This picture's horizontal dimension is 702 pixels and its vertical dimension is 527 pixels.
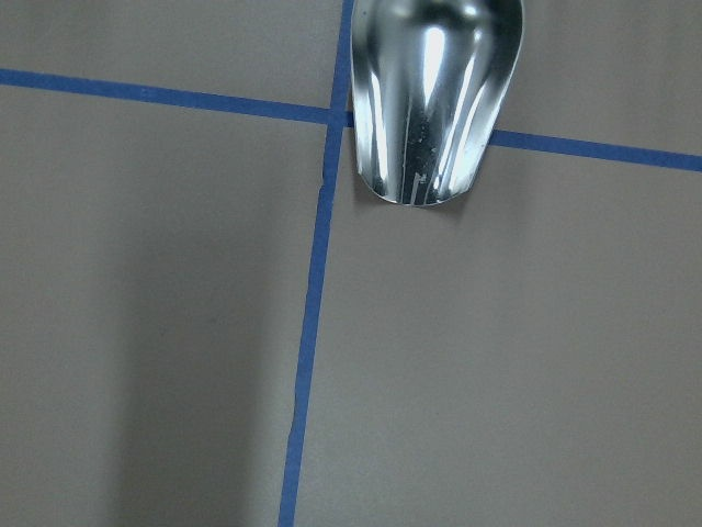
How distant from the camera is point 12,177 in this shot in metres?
0.32

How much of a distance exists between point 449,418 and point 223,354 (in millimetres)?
152

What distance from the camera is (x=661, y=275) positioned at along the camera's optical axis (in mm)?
328

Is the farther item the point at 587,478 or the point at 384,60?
the point at 587,478

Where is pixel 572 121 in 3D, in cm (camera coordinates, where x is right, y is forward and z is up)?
(14.0, 32.4, 9.0)

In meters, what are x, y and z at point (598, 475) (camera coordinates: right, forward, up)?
(0.161, 0.332, -0.141)

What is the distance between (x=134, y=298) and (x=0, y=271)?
0.09 metres

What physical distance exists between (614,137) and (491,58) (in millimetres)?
103

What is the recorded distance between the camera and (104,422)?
1.070ft

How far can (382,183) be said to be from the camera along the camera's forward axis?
0.31m

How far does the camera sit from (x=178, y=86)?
320 millimetres

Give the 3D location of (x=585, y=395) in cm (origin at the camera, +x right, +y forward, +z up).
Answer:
(15.2, 33.0, -8.7)

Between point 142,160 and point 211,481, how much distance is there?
21.0cm

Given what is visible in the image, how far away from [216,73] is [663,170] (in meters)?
0.29

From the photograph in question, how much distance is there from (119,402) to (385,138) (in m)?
0.24

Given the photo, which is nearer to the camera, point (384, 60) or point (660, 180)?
point (384, 60)

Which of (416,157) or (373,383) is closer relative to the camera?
(416,157)

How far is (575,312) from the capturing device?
328mm

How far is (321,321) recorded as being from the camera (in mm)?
326

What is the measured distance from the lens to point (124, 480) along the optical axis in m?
0.33

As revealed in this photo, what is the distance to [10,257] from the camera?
0.32 m
